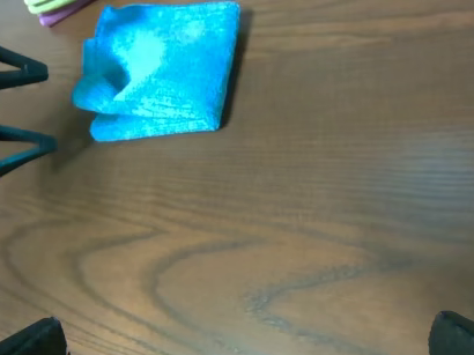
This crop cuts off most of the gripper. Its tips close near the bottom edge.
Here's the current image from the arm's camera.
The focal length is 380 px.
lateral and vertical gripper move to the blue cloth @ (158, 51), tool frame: 7.7 centimetres to the left, 5.8 centimetres up
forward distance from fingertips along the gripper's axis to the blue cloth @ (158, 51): 30.3 centimetres
